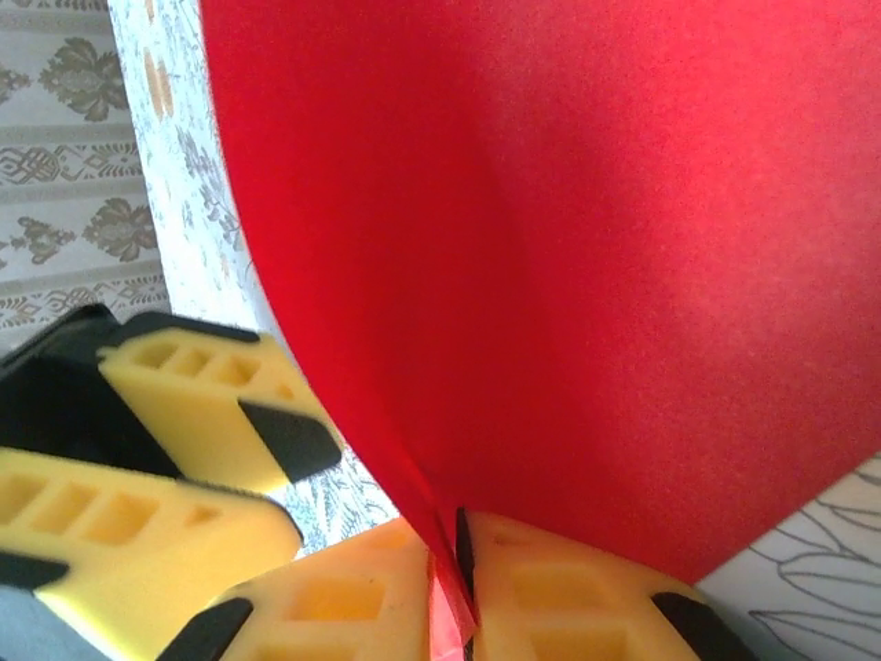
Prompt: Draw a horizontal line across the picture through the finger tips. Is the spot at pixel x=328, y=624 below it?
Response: yes

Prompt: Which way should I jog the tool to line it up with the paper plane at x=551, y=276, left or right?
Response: right

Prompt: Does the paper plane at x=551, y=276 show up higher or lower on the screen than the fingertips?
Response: higher

